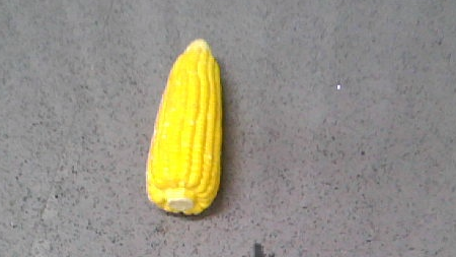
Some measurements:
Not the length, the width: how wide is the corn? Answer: To grasp the corn, the gripper must open about 4.8 cm.
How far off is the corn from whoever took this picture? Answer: Relative to the camera, the corn sits at a depth of 33.5 cm.
